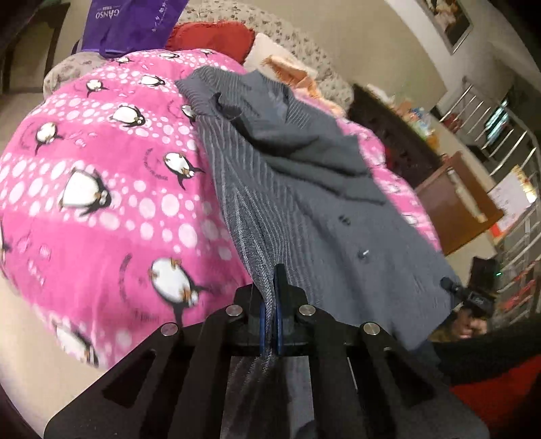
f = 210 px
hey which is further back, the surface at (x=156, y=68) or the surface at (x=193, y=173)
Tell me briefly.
My answer is the surface at (x=156, y=68).
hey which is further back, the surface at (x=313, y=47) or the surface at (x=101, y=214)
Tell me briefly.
My answer is the surface at (x=313, y=47).
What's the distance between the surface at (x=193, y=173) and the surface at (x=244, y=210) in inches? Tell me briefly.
Best guess: 4.9in.
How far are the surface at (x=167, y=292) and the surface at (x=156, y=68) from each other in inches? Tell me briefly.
It's about 17.2in.
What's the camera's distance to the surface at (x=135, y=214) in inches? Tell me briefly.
The depth is 6.1in.
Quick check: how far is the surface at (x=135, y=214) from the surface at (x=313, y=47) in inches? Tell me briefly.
Close to 51.6in.
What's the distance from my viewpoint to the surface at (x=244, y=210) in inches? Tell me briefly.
It's roughly 5.4in from the lens.
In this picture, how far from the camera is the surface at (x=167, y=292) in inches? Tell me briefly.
Somewhere near 5.4in.
